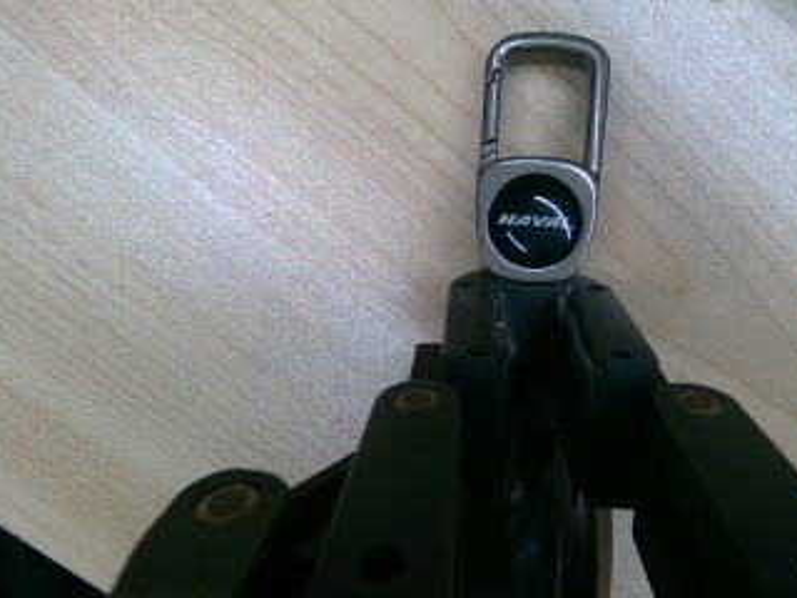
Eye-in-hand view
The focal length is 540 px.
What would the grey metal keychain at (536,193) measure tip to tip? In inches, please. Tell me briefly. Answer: The maximum extent of the grey metal keychain at (536,193) is roughly 1.4 inches.
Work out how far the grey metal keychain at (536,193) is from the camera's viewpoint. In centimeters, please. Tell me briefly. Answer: The distance from the camera to the grey metal keychain at (536,193) is 7.6 centimeters.
